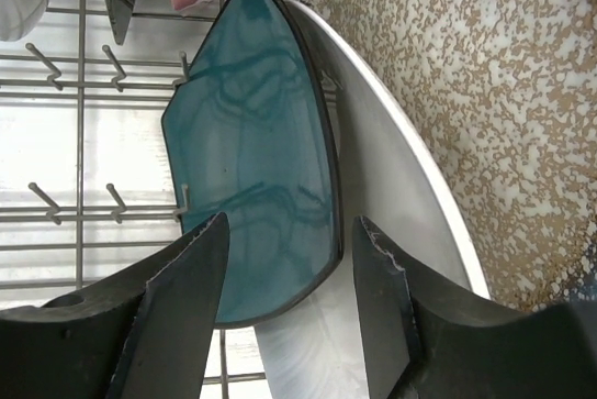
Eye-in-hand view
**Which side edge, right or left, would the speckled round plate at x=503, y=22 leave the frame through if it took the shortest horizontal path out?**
Right.

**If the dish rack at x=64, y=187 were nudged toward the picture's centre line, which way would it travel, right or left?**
Right.

